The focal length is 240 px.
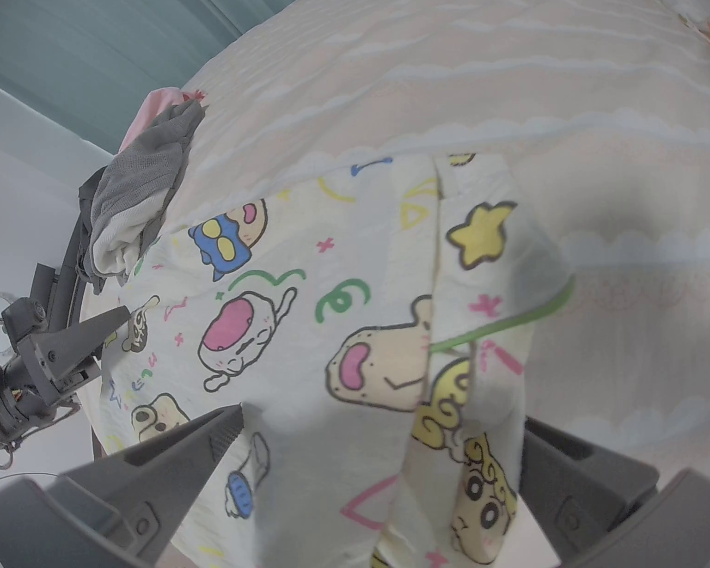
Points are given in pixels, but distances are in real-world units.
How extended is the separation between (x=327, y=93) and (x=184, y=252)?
17.9 centimetres

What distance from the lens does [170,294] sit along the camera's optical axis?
5.01 inches

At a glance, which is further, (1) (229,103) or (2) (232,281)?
(1) (229,103)

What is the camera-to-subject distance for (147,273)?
0.448ft

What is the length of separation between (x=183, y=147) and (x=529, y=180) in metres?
0.48

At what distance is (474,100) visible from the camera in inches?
4.60

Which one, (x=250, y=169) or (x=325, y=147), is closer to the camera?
(x=325, y=147)

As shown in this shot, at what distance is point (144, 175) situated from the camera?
0.815 ft

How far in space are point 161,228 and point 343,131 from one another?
28.2cm

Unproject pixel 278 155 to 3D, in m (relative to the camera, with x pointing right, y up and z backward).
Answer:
(-0.063, 0.107, -0.179)

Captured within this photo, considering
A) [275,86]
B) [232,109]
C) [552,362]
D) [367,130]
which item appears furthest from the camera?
[232,109]

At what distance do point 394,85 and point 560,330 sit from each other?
187 mm

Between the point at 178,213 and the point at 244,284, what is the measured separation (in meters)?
0.24

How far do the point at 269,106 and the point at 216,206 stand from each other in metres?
0.13

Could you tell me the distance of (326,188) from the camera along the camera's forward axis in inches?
4.26

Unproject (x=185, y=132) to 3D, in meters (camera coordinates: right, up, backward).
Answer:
(-0.304, 0.275, -0.331)

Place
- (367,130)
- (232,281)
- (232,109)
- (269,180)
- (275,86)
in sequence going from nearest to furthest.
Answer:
1. (232,281)
2. (367,130)
3. (269,180)
4. (275,86)
5. (232,109)

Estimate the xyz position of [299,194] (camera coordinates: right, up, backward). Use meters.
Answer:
(-0.026, 0.042, -0.108)

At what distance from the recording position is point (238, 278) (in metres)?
0.11

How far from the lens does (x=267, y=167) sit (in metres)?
0.18

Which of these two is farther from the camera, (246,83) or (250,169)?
(246,83)

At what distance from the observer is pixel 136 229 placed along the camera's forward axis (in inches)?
9.83

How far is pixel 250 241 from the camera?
11.2cm
